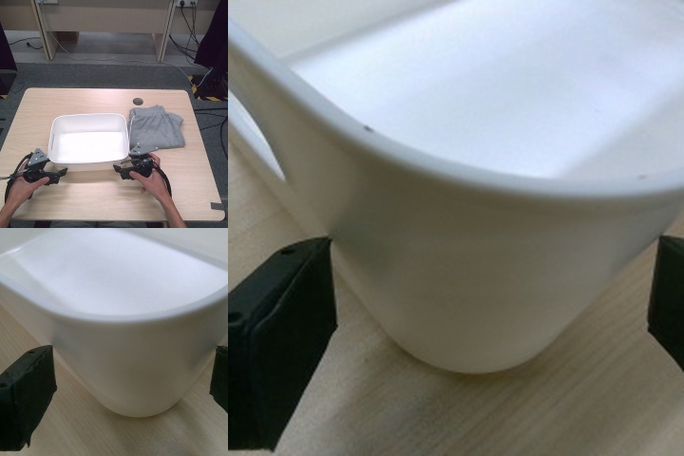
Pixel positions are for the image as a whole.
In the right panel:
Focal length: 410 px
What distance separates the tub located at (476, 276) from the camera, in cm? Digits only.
7.0

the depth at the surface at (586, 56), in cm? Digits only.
21.8

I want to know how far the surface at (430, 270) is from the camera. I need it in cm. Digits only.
7.2

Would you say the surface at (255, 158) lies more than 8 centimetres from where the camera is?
Yes

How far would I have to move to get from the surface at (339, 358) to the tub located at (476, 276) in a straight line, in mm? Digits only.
76

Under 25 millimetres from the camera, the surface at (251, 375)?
No

